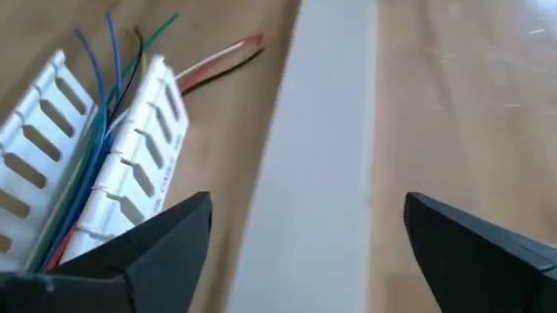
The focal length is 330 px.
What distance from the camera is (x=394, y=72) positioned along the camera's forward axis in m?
0.203

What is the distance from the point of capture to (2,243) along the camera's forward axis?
0.146 m

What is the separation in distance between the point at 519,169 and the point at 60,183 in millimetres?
232

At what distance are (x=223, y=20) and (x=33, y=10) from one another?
0.480 ft

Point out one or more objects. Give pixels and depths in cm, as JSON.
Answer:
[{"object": "flat cover", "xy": [325, 151], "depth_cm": 17.2}]

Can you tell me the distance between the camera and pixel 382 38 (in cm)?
22.1

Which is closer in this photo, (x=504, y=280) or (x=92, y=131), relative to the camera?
(x=504, y=280)

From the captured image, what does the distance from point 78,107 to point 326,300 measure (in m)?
0.161

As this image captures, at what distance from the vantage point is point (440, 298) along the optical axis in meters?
0.086

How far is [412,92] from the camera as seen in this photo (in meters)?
0.194

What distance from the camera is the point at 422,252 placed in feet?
0.308

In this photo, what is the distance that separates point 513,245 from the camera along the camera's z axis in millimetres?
69

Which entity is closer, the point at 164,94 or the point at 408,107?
the point at 164,94

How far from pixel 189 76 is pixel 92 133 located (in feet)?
0.212

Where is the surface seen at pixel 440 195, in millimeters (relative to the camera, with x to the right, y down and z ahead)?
(79, 19, 158)

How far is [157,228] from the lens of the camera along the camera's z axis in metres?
0.075

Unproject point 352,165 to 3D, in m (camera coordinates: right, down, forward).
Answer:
(0.038, 0.005, 0.167)

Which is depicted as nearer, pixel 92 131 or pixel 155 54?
pixel 92 131
